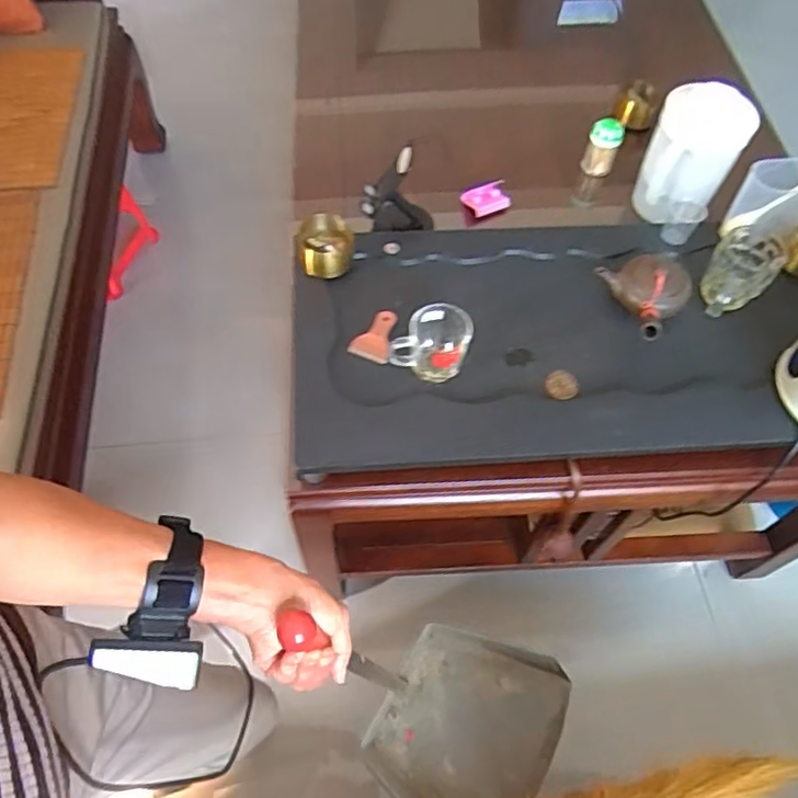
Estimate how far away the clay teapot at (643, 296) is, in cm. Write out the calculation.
Endpoints: (598, 267), (653, 340)
Real size ≈ 12.1 cm
Apparent size = √((653 − 598)² + (340 − 267)²) = 91 px
Focal length ≈ 660 px
Distance from the camera = focal length × real size / apparent size = 660 × 12.1 / 91 = 87.8 cm
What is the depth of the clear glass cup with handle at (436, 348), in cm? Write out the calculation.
Endpoints: (456, 306), (419, 378)
Real size ≈ 10.2 cm
Apparent size = √((456 − 419)² + (378 − 306)²) = 81 px
Distance from the camera = focal length × real size / apparent size = 660 × 10.2 / 81 = 83.1 cm
